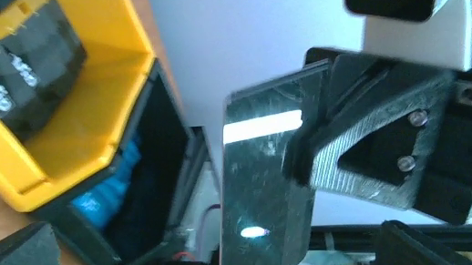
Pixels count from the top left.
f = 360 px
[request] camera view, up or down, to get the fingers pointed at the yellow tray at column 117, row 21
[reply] up
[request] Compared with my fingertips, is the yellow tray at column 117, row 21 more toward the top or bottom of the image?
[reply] top
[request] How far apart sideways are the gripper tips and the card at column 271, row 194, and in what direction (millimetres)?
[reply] right: 20 mm
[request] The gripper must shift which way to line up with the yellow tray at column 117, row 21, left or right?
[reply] left
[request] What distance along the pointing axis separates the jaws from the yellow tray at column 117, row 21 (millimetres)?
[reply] ~254 mm
